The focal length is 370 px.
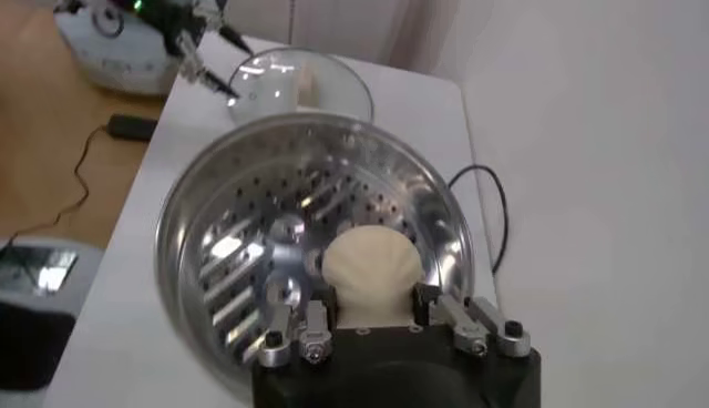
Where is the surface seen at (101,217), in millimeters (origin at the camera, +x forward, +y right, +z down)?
(1227, -869, 24)

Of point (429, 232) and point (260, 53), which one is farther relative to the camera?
point (260, 53)

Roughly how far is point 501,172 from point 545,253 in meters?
0.173

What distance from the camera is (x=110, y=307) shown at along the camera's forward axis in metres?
0.463

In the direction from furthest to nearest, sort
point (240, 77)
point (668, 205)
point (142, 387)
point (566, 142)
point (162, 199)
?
point (240, 77), point (162, 199), point (566, 142), point (142, 387), point (668, 205)

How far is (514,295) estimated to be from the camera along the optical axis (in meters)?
0.545

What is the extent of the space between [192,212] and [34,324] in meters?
0.737

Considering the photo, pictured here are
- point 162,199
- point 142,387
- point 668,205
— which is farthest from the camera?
point 162,199

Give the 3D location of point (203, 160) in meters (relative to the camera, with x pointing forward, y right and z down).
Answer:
(0.354, -0.150, -0.049)

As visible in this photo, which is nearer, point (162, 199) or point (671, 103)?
point (671, 103)

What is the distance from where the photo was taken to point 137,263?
1.632 ft

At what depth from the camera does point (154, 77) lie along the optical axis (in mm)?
1446

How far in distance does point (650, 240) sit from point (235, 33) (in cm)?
61.7

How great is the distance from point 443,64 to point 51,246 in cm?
113.3

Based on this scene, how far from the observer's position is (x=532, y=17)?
23.58 inches

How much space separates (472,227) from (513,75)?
0.272 m

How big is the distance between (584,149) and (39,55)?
1.965m

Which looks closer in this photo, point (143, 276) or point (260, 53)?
point (143, 276)

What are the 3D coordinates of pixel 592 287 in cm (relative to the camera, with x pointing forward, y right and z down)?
(42.0, 27.2, 8.9)

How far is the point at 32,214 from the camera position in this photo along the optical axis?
1171 millimetres

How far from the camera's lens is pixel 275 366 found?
139mm

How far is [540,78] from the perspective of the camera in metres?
0.557

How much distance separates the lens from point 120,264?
0.491m
